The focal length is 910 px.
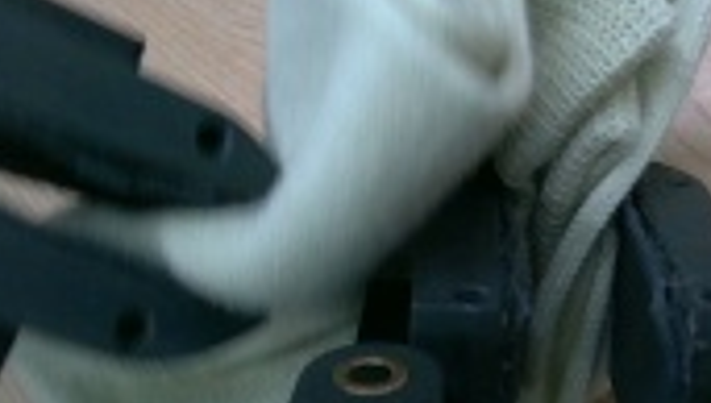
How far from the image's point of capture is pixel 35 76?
7.5 cm

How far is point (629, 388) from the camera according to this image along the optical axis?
0.08 meters

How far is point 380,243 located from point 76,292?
25 mm

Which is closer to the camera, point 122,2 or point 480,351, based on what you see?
point 480,351

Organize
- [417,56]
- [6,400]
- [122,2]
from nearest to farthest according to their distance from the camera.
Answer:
[417,56] < [6,400] < [122,2]

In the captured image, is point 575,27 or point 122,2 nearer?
point 575,27

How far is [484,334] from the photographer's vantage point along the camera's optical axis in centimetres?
7.0

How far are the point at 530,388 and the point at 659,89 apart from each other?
0.112ft

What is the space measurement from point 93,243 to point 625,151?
47 mm

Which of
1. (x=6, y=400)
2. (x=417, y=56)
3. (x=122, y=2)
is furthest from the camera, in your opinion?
(x=122, y=2)

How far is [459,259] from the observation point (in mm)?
75

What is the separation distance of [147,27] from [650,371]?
0.433ft

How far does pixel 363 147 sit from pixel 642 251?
0.03 m

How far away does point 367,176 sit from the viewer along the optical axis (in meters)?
0.07

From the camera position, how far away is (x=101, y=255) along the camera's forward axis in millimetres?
75

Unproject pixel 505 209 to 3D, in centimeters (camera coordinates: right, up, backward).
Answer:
(1.4, -0.1, -8.4)

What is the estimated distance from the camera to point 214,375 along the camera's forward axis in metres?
0.10

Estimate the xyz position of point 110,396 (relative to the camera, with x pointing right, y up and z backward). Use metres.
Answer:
(-0.026, -0.021, -0.104)

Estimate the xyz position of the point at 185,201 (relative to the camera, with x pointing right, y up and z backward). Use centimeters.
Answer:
(-1.3, 0.0, -7.2)

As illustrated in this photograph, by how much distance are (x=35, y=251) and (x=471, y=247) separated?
0.04 meters

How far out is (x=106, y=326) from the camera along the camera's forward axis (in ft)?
0.25

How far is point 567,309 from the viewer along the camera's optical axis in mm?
90

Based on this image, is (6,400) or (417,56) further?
(6,400)
